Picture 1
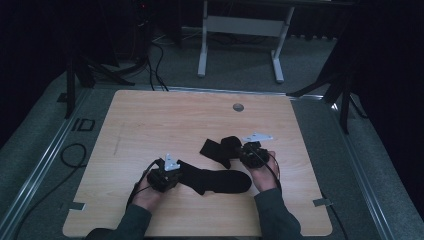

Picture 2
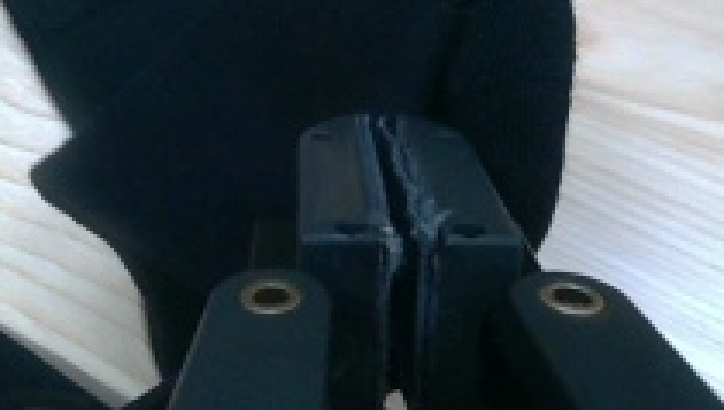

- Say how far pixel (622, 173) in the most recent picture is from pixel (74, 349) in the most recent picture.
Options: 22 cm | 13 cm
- 13 cm
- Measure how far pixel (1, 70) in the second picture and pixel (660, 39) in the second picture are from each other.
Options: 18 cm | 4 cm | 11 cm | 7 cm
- 18 cm
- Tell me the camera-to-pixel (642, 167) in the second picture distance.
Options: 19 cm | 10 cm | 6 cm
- 19 cm
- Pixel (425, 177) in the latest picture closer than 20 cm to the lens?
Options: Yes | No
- Yes
